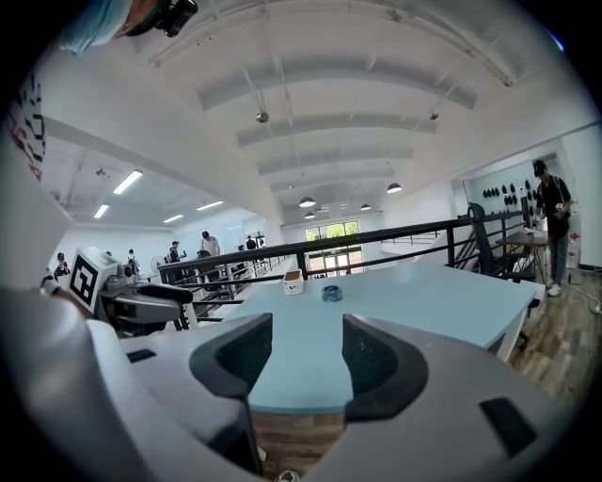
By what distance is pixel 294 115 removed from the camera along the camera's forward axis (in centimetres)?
274.4

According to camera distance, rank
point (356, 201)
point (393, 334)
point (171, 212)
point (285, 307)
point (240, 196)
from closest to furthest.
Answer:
point (393, 334)
point (285, 307)
point (240, 196)
point (171, 212)
point (356, 201)

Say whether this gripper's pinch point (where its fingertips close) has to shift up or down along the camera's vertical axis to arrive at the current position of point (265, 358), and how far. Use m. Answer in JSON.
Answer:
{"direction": "down", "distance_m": 0.027}

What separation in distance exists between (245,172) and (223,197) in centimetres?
151.0

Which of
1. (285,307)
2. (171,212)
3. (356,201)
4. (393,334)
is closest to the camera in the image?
(393,334)

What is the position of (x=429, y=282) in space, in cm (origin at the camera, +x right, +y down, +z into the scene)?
(60.7, 18.8, 53.6)

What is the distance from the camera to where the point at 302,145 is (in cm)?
377.5

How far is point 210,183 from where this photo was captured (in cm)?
226.6

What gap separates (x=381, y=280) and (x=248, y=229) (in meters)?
5.510

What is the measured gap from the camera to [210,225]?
5.055m

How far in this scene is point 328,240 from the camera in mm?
1026

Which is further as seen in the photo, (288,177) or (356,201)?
(356,201)

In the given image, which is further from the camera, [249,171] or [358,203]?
[358,203]

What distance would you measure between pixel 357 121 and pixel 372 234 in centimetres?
378.8

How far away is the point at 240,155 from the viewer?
3400 mm

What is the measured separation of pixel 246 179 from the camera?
3822 millimetres

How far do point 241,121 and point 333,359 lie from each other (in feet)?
13.708

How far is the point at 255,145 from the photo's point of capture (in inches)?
134.45

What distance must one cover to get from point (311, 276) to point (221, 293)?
8.987ft

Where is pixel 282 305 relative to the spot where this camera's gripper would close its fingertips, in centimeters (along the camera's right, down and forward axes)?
(-8.7, 23.5, 52.2)

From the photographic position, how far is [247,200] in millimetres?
3864

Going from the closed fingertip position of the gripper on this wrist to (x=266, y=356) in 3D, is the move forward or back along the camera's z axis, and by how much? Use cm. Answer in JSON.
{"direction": "back", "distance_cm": 2.4}

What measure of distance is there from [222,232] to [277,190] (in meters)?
2.791

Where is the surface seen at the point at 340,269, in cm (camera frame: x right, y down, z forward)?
(30.1, 20.6, 109.2)

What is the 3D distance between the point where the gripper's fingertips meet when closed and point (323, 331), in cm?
37.3

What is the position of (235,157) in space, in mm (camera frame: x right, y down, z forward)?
(-1760, -2253, 3185)

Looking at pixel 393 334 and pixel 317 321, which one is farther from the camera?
pixel 317 321
